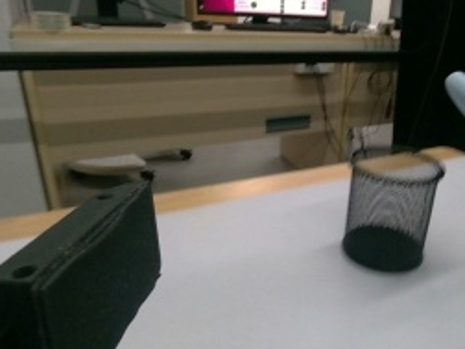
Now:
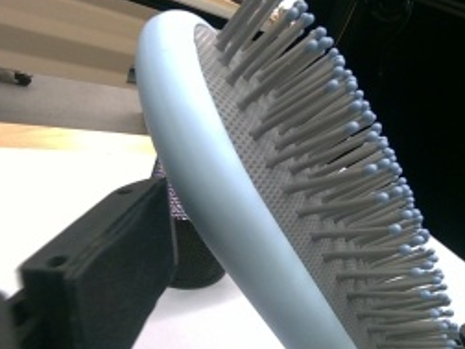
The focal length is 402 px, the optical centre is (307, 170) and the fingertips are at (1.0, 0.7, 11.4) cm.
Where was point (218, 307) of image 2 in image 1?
[439, 280]
